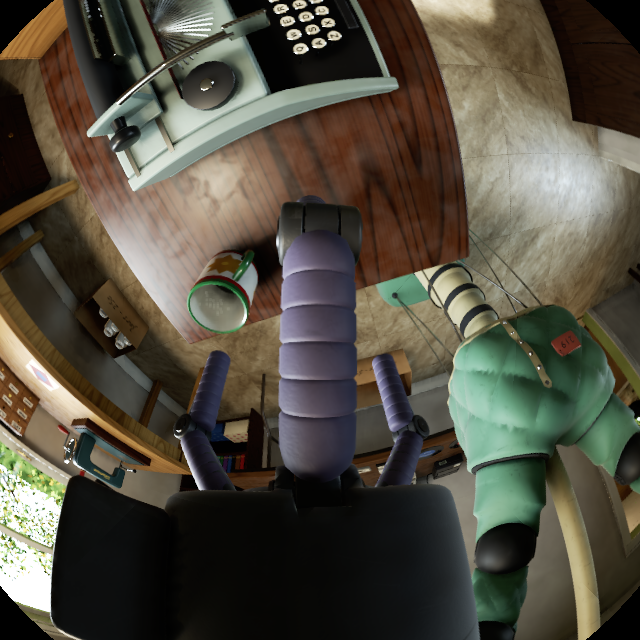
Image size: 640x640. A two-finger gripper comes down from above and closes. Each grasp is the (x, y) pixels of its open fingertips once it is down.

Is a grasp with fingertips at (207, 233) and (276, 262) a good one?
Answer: No

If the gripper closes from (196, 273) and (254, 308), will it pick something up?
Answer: Yes

